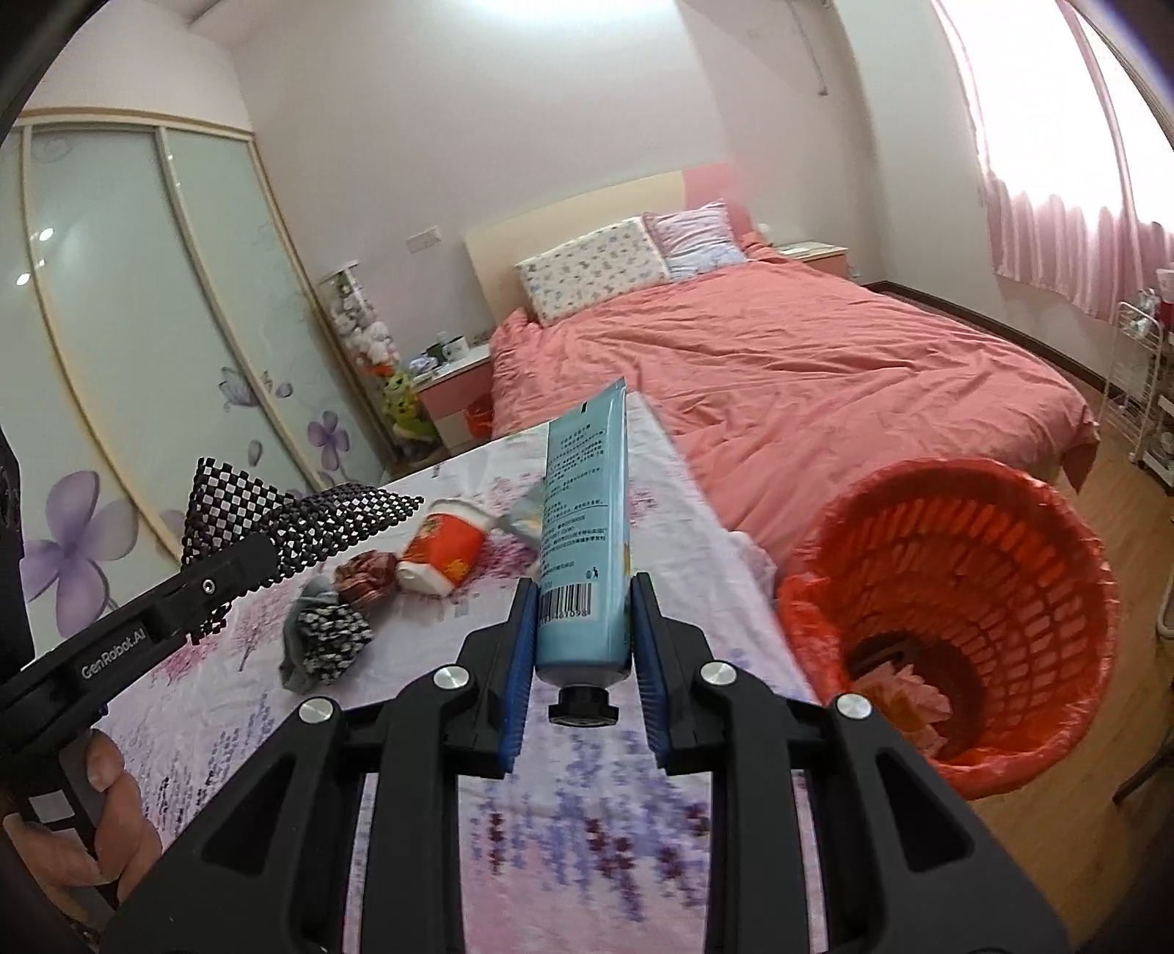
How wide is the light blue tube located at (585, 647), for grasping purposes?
2 centimeters

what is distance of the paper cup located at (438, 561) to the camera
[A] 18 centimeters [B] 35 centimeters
[B]

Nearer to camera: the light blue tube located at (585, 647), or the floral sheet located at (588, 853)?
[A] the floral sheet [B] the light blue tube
[B]

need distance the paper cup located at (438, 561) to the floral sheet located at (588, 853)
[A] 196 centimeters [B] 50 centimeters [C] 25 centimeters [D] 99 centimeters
[C]

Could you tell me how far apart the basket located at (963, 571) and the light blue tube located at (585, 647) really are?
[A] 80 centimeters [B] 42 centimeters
[B]

